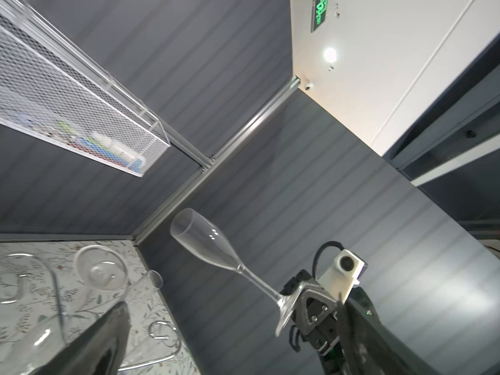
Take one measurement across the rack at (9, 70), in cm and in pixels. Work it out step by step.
Real span ≈ 16.4 cm
Edges: (26, 133), (64, 36)
Span in pixels = sqrt((64 - 26)^2 + (133 - 36)^2) = 104 px
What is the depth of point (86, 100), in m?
0.341
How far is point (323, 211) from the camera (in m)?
0.765
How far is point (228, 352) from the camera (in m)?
0.777
